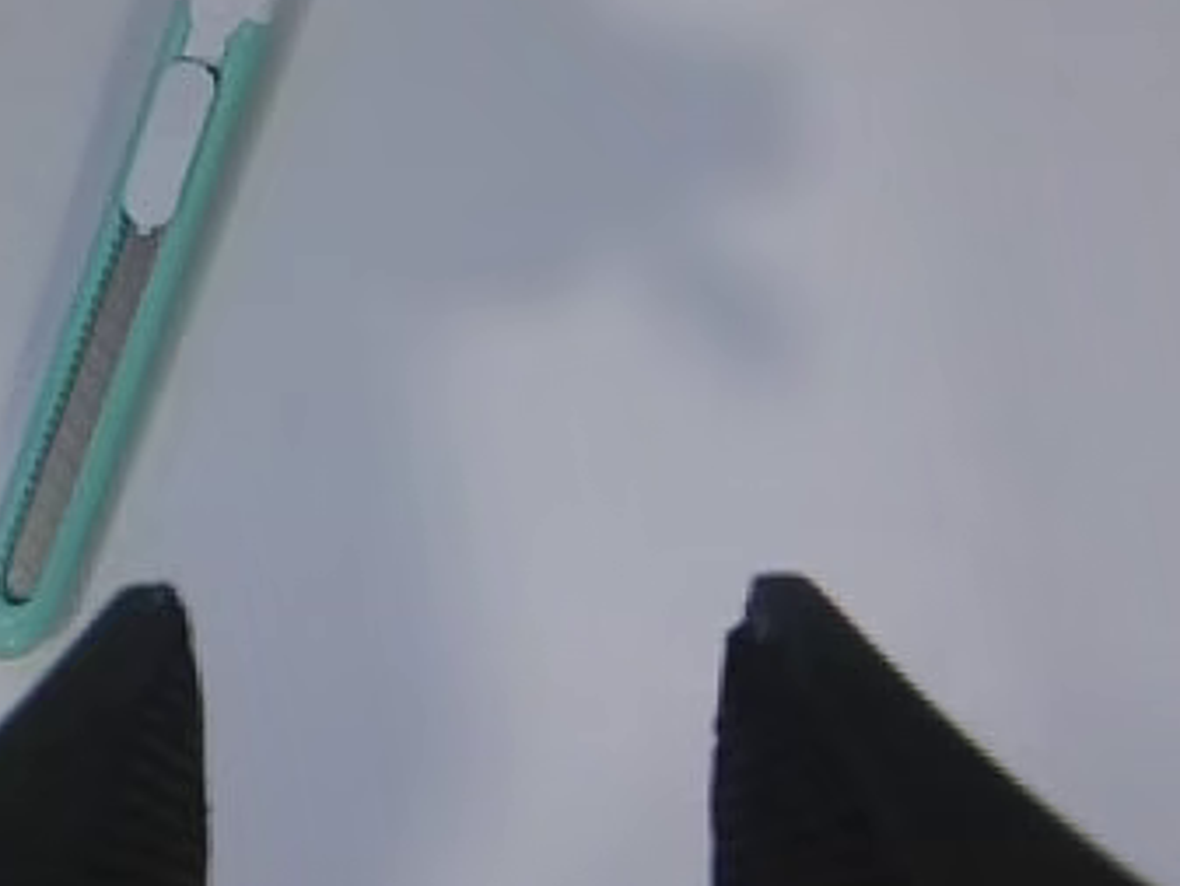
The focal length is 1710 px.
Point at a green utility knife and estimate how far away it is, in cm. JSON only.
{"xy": [99, 379], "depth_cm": 29.0}
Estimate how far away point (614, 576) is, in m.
0.29
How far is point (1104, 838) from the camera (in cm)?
28.7
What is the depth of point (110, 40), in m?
0.30
